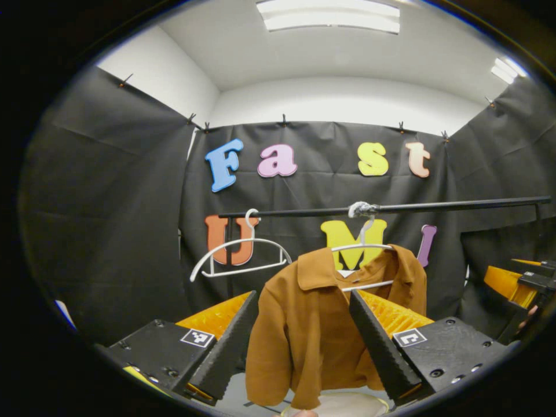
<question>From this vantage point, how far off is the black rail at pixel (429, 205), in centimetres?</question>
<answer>21.9 centimetres</answer>
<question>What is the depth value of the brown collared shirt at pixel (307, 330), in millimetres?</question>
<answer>231 millimetres</answer>
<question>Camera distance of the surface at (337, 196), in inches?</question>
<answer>33.0 inches</answer>
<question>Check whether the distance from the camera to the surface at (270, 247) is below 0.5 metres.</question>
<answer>Nope</answer>
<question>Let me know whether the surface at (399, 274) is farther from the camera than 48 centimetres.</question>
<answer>Nope</answer>
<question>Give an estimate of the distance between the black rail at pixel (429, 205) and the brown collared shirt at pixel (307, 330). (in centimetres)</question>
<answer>30.0 centimetres</answer>
